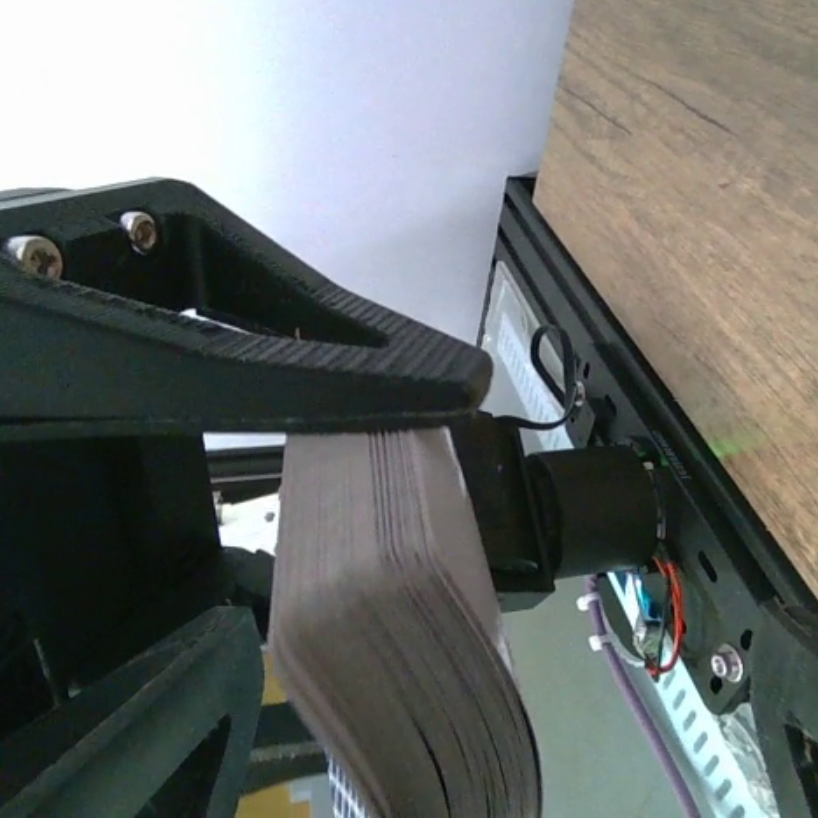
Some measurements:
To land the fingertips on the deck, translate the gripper 1.0 centimetres left, 2.4 centimetres up and 2.4 centimetres back.
